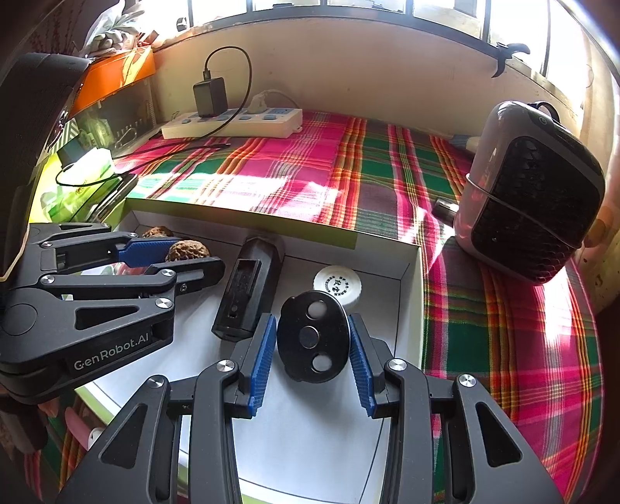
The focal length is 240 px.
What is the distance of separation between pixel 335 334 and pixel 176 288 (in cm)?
8.1

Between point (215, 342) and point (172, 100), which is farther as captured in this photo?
point (172, 100)

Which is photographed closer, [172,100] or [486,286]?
[486,286]

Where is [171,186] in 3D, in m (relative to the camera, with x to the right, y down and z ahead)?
(-0.155, -0.084, 0.229)

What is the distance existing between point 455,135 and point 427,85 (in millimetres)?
96

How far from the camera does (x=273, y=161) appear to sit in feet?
0.819

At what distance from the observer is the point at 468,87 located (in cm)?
24.7

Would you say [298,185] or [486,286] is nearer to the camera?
[486,286]

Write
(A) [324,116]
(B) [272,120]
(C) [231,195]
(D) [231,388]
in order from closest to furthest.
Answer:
(D) [231,388] → (C) [231,195] → (B) [272,120] → (A) [324,116]

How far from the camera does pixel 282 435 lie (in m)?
0.095

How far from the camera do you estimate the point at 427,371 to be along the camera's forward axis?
0.375ft

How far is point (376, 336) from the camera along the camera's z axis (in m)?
0.126

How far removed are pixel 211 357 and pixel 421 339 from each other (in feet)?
0.359

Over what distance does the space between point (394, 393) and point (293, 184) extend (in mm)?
197

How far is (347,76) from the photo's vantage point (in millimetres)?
311

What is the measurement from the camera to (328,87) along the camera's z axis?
335 millimetres

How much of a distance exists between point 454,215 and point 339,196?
0.361 ft

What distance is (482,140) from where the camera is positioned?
11.8 cm

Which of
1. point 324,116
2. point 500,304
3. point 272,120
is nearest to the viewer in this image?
point 500,304

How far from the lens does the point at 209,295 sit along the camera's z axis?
145 millimetres

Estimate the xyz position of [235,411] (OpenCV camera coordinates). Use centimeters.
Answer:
(-2.4, 4.9, 6.4)

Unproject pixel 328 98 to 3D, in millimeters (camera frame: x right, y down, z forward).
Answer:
(35, -285, 350)

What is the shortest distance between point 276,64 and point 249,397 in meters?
0.464
